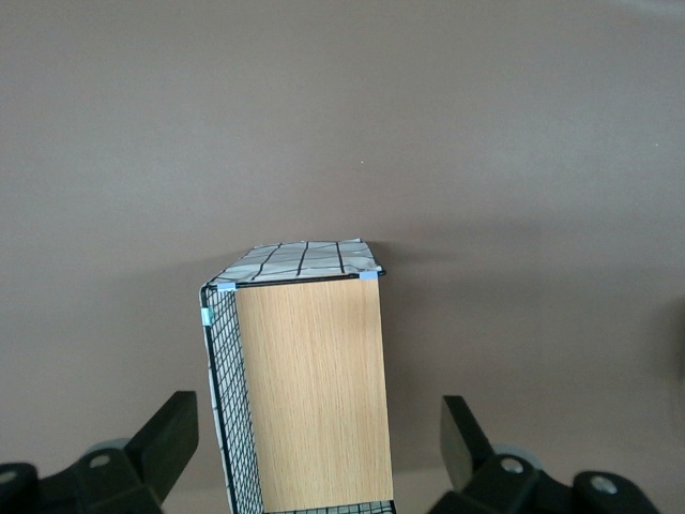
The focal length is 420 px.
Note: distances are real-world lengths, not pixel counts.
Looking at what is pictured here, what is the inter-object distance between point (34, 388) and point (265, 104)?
50.6cm

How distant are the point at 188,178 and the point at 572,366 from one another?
59.7 cm

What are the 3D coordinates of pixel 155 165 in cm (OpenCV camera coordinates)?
(-24.8, -12.7, 53.9)

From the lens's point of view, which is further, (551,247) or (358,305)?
(551,247)

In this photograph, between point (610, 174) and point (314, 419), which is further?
point (610, 174)

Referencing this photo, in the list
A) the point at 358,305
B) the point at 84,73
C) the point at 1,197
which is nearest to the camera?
the point at 358,305

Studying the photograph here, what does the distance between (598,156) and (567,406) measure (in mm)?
358

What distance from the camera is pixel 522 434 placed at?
61.5 centimetres

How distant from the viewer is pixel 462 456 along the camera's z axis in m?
0.114

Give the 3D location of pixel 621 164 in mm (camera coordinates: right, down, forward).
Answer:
(373, -133, 558)

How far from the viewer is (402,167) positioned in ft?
1.804

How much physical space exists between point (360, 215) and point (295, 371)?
23.9cm

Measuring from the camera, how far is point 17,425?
586 millimetres

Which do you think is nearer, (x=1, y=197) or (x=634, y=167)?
(x=1, y=197)

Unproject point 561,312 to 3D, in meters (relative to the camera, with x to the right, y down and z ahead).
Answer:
(0.306, 0.070, 0.586)

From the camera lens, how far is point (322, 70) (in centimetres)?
52.8

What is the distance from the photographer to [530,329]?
0.588 m

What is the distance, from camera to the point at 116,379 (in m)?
0.578

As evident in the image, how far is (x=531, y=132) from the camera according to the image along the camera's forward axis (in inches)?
21.50

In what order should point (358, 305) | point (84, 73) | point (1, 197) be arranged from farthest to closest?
point (84, 73) → point (1, 197) → point (358, 305)

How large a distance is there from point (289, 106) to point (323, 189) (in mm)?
114

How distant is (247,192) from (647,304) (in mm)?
581

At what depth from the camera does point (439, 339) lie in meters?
0.587
